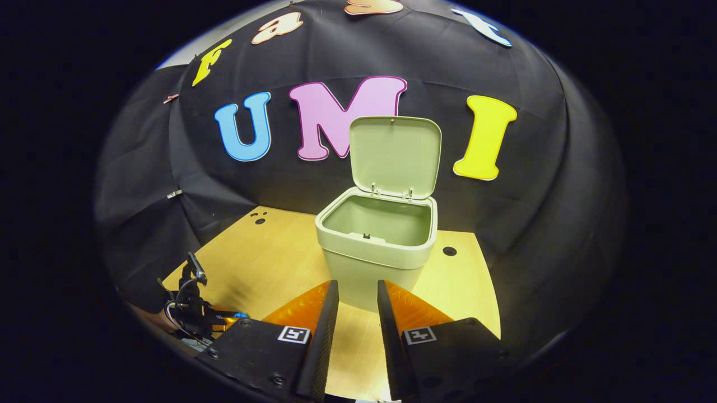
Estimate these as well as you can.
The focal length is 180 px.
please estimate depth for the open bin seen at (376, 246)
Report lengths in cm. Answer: 24.0 cm
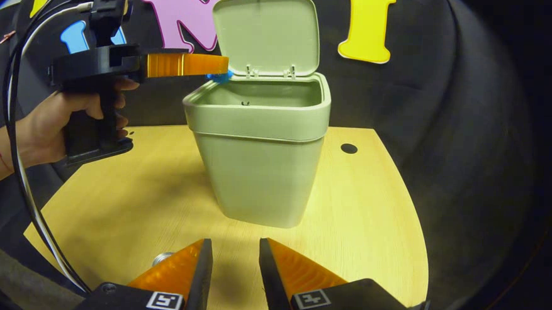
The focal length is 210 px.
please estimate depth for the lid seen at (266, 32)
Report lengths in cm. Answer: 30.9 cm
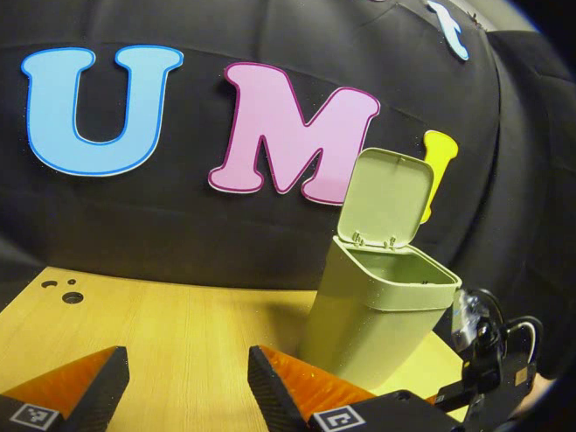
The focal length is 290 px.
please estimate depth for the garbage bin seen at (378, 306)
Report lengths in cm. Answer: 34.2 cm
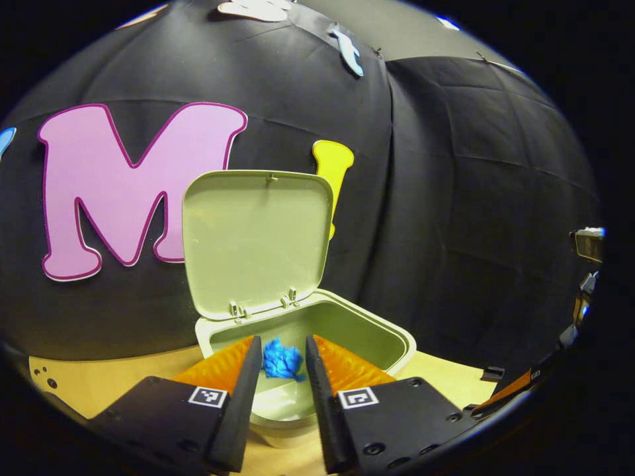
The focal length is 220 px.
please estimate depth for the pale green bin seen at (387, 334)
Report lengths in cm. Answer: 23.1 cm
